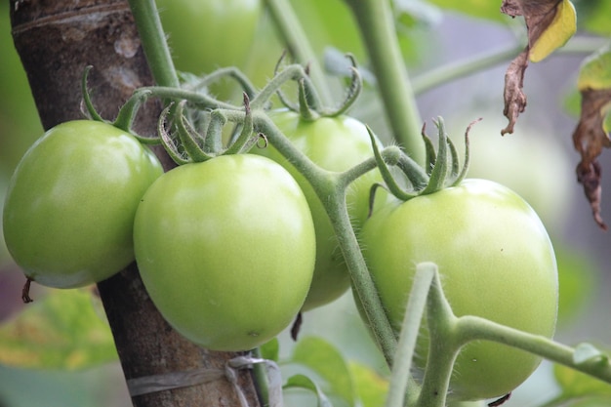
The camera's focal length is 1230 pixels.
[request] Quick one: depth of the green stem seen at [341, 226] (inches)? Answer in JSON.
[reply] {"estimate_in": 15.0}
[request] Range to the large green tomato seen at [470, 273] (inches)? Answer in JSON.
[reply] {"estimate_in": 14.6}
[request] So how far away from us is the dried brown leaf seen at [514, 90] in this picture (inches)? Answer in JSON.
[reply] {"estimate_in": 15.6}
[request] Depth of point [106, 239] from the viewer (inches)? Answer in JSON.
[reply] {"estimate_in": 15.2}
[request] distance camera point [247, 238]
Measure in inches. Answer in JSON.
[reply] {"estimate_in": 14.1}
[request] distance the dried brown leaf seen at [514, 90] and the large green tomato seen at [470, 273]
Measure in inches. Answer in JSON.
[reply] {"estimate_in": 2.6}
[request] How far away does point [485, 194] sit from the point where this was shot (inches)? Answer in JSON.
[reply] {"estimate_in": 15.1}
